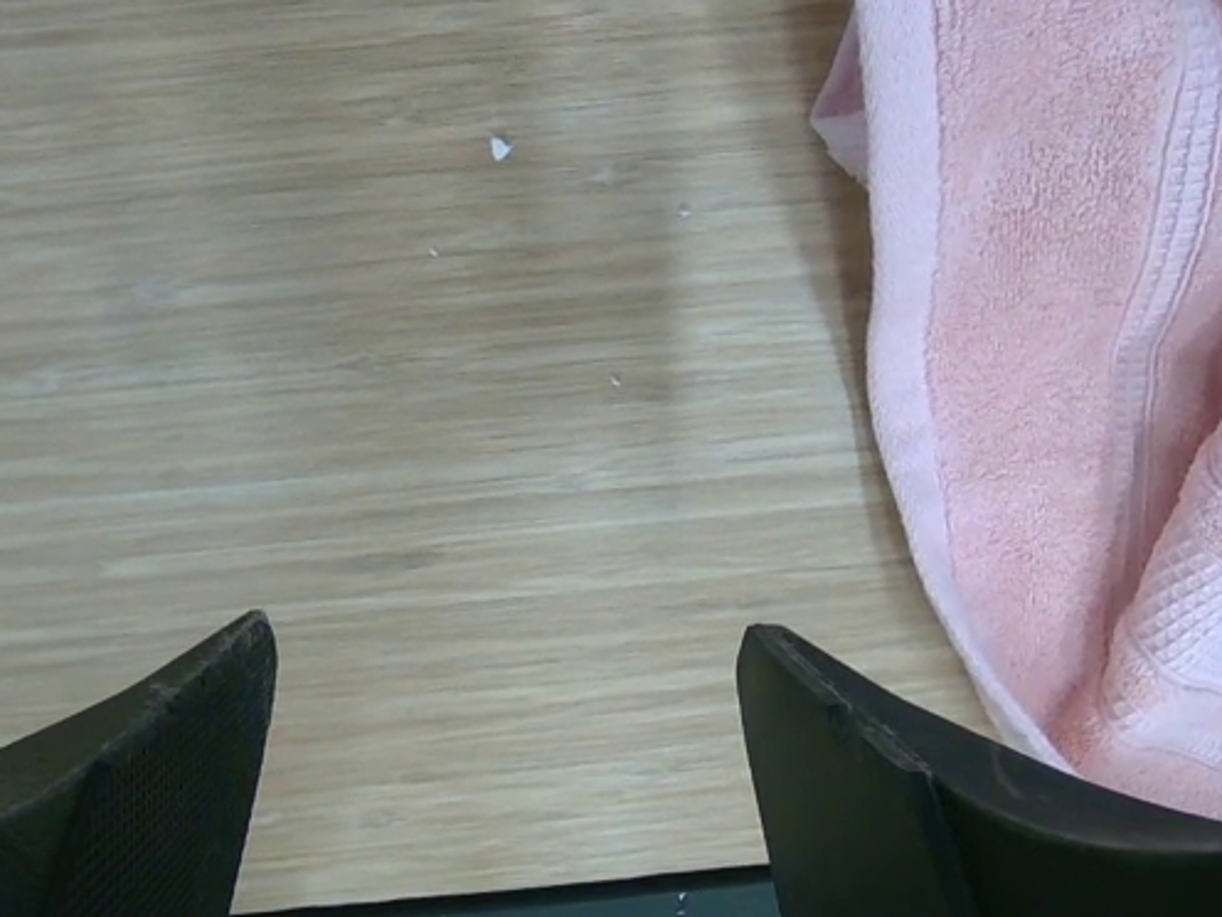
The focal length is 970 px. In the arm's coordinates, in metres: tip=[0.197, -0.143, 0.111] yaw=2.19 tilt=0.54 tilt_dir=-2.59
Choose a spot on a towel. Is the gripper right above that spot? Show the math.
Towel: at (1072, 112)
Going straight down, the gripper lands at: (502, 459)
Gap right in the picture ~ 0.125 m
Gap up in the picture ~ 0.083 m
Picture right, in the arm's axes = (cos(yaw), sin(yaw)) = (cos(2.19), sin(2.19)) = (-0.580, 0.814)
Picture up, in the arm's axes = (-sin(yaw), cos(yaw)) = (-0.814, -0.580)
Move = gap right * picture right + gap up * picture up = 0.125 * (-0.580, 0.814) + 0.083 * (-0.814, -0.580) = (-0.140, 0.054) m
Goal = tip + move = (0.197, -0.143) + (-0.140, 0.054) = (0.057, -0.089) m
Distance to move = sqrt((-0.140)**2 + 0.054**2) = 0.150 m
Lined up (within 0.02 m)? 0.150 >= 0.02, so no
